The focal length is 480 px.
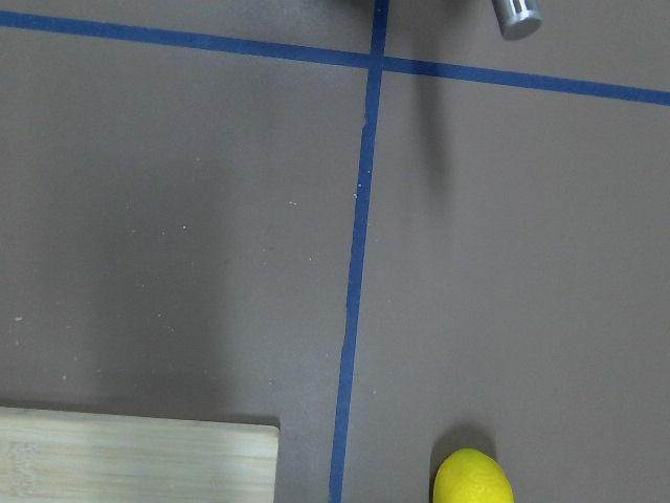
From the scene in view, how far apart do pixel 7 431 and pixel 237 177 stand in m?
0.232

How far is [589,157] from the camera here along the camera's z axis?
36.0 centimetres

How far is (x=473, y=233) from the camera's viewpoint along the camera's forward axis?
0.357 metres

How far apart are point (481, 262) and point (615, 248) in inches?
4.12

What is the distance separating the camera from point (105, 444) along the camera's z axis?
33.2cm

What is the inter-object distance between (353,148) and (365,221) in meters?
0.053

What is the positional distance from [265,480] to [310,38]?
0.313 m

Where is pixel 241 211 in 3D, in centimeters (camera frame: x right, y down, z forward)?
(-6.7, -2.7, 34.3)

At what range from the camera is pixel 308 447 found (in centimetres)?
35.7

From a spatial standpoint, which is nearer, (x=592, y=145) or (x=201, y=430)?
(x=201, y=430)

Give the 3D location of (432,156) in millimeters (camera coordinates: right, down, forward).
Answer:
(70, -68, 351)

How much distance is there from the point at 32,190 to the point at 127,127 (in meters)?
0.077

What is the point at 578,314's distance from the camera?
1.206ft

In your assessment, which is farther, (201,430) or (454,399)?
(454,399)

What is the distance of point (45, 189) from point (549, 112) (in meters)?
0.362

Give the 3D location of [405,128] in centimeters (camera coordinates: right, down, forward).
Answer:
(5.0, -8.7, 34.9)

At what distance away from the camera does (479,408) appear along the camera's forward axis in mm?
366

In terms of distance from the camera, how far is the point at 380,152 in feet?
1.142

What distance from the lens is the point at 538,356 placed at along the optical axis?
367 mm

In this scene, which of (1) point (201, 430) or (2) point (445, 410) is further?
(2) point (445, 410)

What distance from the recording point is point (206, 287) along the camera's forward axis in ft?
1.132
